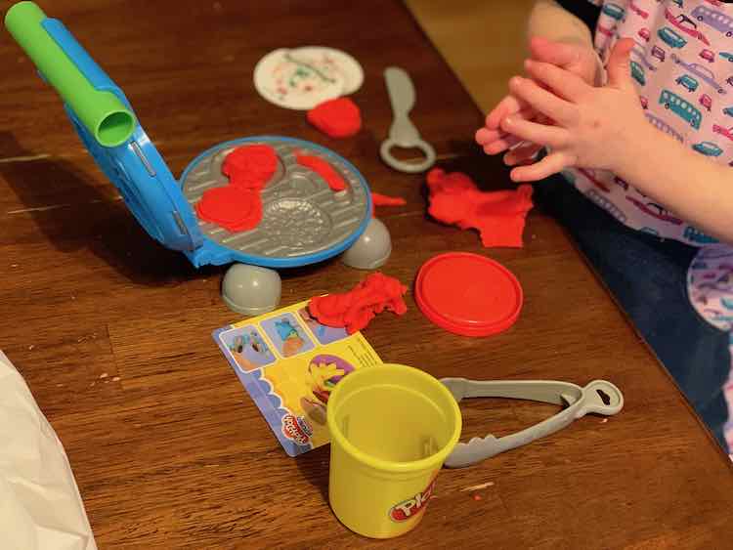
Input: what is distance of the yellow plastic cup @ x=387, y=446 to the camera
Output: 0.71 meters
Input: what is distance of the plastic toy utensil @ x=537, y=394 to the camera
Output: 0.77 meters
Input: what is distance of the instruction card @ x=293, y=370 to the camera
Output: 0.76 meters
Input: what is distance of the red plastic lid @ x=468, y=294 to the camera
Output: 0.82 meters
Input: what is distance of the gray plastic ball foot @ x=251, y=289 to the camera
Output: 0.78 meters
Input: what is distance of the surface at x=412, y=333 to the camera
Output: 0.79 meters
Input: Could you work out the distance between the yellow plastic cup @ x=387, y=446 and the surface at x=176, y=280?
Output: 0.18 meters
